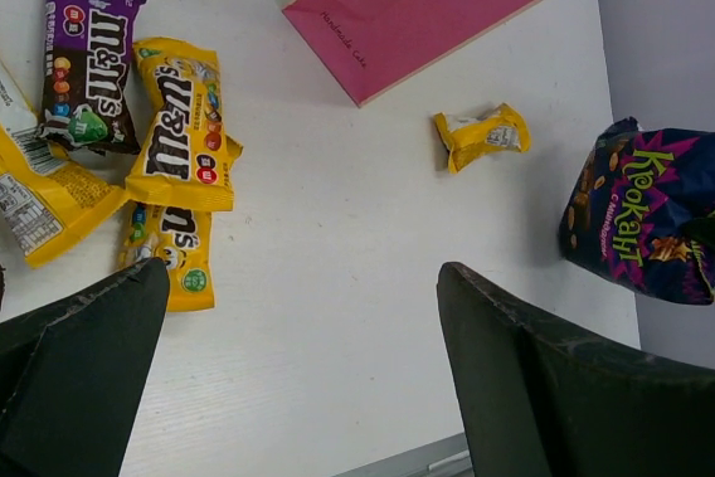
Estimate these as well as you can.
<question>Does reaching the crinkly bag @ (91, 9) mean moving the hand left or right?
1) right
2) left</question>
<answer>2</answer>
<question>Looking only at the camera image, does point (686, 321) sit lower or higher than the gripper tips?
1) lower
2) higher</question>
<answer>1</answer>
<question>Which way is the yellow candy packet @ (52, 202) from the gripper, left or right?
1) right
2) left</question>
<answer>2</answer>
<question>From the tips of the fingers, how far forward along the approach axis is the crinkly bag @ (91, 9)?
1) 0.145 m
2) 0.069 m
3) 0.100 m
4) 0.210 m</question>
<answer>4</answer>
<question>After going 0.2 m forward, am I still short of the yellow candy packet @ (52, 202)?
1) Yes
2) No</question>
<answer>2</answer>
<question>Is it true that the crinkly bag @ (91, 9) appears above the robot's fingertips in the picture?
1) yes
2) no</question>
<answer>1</answer>
